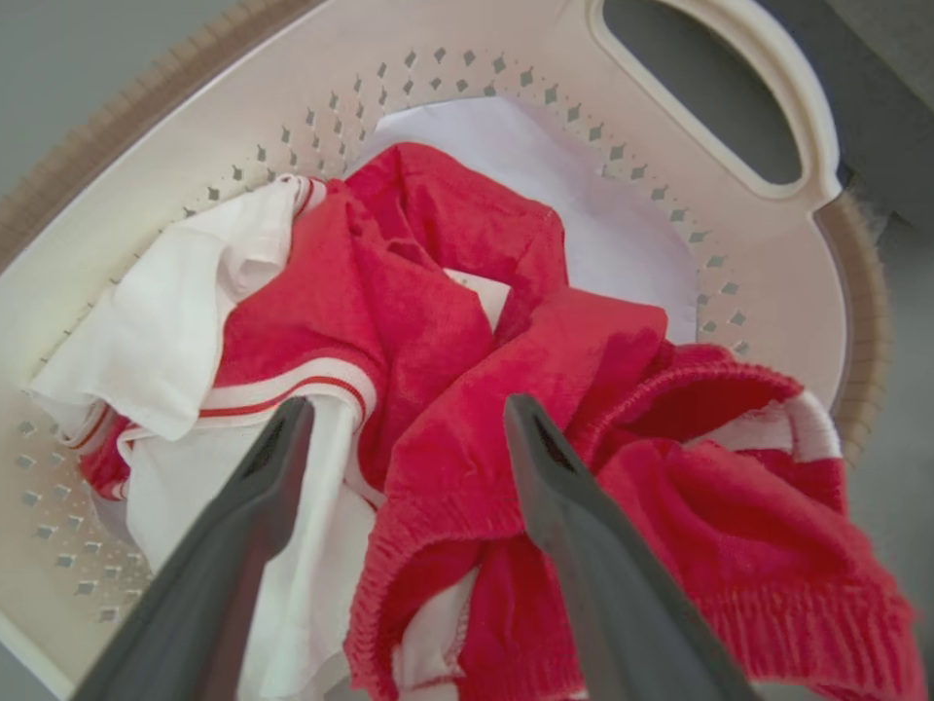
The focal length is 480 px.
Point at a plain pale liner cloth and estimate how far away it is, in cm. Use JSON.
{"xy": [612, 223], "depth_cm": 22.8}
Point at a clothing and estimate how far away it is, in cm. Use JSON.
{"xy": [410, 320], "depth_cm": 17.5}
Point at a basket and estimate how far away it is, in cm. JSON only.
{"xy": [458, 40], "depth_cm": 20.2}
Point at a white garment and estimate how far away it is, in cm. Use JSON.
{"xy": [165, 320], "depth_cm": 17.4}
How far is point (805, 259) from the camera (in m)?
0.166
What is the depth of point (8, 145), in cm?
29.9
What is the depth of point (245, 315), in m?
0.181
